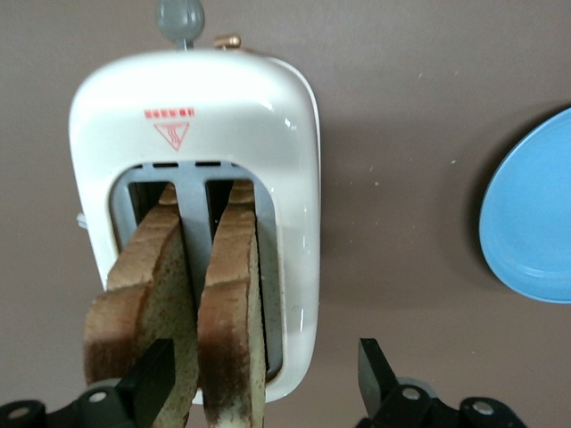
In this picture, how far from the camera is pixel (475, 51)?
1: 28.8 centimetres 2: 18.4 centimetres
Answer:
1
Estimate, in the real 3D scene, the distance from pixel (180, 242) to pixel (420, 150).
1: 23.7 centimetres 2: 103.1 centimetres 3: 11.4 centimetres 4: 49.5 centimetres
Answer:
1
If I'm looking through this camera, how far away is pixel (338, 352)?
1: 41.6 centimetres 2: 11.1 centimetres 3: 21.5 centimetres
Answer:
1
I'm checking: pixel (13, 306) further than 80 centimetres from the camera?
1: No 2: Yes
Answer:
1
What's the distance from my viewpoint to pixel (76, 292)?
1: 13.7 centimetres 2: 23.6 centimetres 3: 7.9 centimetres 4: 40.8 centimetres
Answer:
4
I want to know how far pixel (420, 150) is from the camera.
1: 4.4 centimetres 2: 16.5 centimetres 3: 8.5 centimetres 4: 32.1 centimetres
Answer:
4
